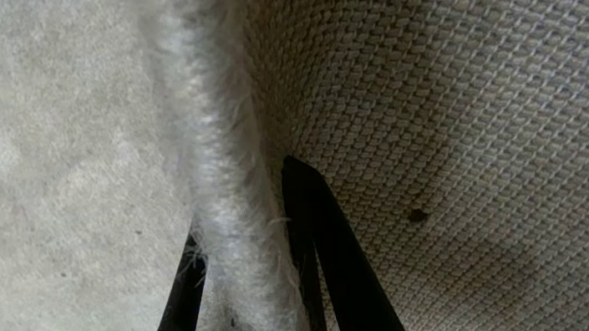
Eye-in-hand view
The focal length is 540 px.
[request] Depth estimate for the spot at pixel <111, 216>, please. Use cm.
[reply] 36.9cm.
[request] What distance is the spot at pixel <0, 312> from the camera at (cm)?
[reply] Around 46.8cm.
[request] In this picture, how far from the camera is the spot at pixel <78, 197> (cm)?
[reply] Somewhere near 36.7cm.
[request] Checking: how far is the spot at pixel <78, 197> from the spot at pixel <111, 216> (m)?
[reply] roughly 0.028m
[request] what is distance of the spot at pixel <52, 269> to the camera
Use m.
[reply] I'd estimate 0.416m.
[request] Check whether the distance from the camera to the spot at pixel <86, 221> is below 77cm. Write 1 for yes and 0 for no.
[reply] 1
